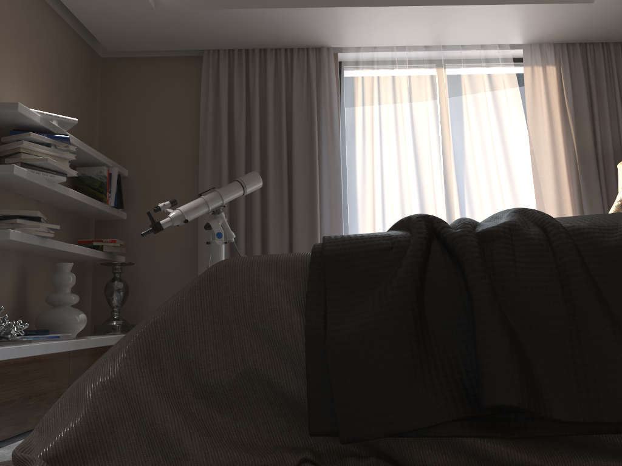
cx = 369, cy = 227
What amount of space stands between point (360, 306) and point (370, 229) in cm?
327

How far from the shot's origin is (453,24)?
385cm

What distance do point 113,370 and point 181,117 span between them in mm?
3782

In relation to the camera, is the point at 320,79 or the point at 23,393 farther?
the point at 320,79

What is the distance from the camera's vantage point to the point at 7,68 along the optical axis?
2.99 metres

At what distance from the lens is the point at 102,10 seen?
3518mm

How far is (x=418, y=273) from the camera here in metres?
0.63

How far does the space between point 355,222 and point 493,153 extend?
1173 millimetres

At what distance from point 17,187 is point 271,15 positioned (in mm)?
1901

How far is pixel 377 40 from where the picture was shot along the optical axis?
159 inches

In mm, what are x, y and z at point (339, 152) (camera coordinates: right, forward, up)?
(-226, 3974, 559)

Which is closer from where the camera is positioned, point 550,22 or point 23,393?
point 23,393

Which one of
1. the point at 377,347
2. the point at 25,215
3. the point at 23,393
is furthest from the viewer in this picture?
the point at 25,215

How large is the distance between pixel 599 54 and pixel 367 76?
1838 mm

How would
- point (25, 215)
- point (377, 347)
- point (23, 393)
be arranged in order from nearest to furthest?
point (377, 347), point (23, 393), point (25, 215)

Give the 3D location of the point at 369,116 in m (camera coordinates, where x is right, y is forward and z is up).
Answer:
(0.00, 4.03, 0.84)

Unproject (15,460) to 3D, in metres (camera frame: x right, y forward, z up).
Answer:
(-0.38, 0.58, -0.25)

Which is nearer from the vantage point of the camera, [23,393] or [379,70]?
[23,393]

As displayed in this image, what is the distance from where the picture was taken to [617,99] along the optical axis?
409 centimetres

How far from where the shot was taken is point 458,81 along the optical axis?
412 cm

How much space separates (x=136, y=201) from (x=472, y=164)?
253 centimetres

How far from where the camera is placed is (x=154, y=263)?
3914mm

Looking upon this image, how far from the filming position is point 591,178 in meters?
3.98
